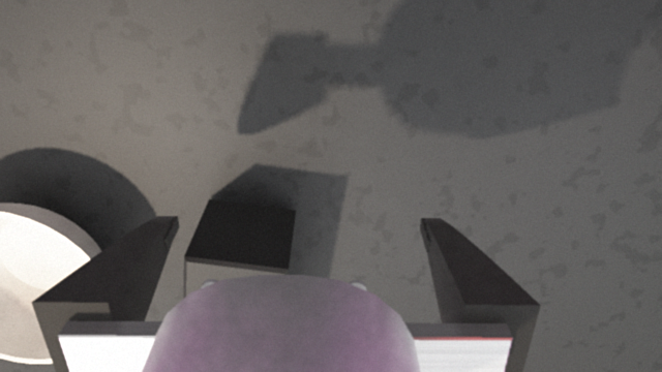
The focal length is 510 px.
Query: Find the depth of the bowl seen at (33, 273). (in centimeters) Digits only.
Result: 25.0
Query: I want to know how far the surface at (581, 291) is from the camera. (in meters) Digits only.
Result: 0.258
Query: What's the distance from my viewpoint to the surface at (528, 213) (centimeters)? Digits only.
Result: 23.6
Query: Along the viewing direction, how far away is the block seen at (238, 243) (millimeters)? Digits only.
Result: 206
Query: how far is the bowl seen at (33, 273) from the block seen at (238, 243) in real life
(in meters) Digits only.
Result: 0.120
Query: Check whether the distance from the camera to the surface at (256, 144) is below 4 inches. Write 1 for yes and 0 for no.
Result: 0
